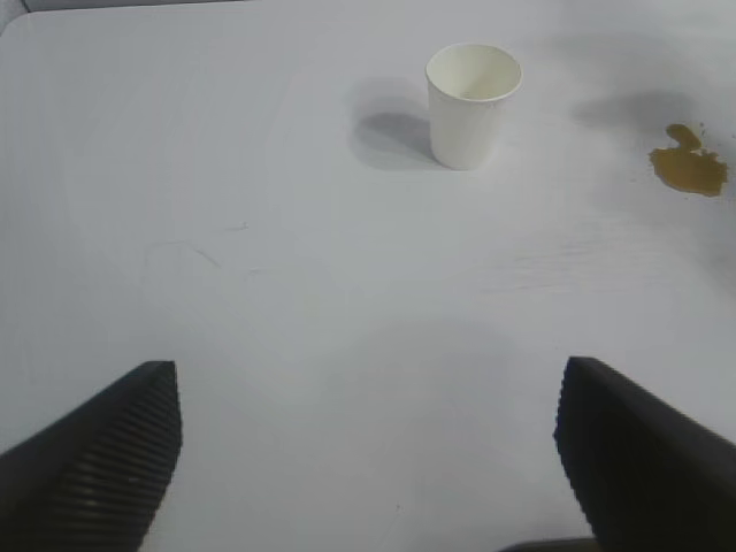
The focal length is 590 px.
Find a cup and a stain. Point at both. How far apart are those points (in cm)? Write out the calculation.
Cup: at (472, 77), depth ≈ 48.7 cm
Stain: at (691, 169), depth ≈ 49.2 cm
Difference in the image plane ≈ 19.7 cm
Depth difference = 49.2 - 48.7 = 0.5 cm
Total distance = √(difference in the image plane² + depth difference²) = √(19.7² + 0.5²) = 19.7 cm
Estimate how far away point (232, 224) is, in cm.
45.6
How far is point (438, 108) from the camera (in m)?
0.46
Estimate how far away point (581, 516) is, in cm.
32.9
